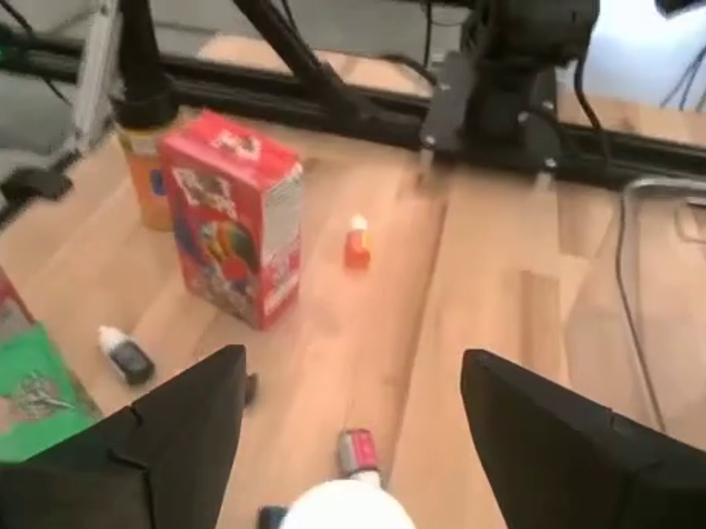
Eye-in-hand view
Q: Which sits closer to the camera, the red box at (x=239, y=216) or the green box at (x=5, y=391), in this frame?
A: The green box sits closer.
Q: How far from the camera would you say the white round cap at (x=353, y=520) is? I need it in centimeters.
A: The depth is 15.7 cm.
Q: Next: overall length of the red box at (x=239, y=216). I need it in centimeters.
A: Around 13.6 cm long.
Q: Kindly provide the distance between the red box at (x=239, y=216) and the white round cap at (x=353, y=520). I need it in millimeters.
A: It comes to 171 mm.
